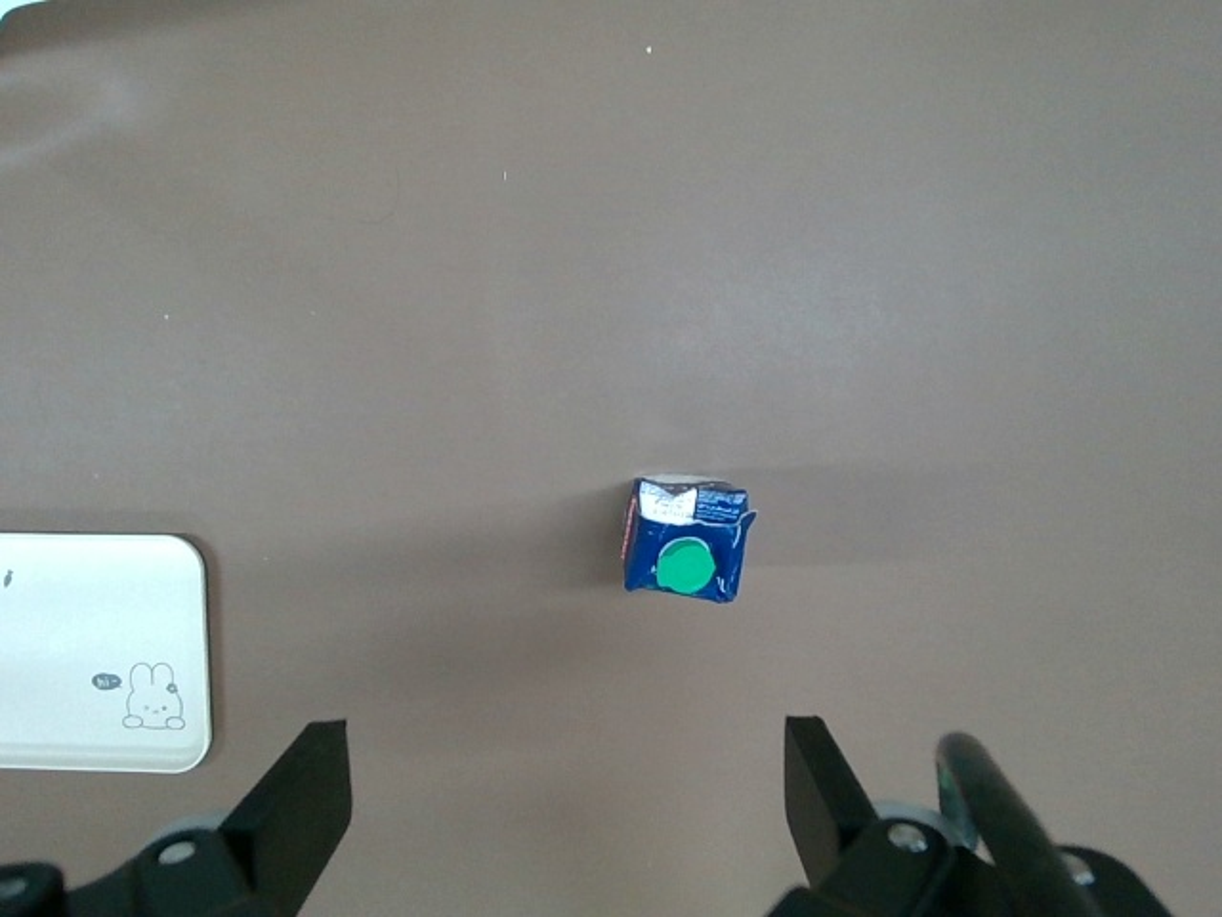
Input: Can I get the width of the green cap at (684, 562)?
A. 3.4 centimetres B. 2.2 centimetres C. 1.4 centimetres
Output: A
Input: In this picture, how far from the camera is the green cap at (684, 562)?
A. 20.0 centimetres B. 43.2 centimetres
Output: B
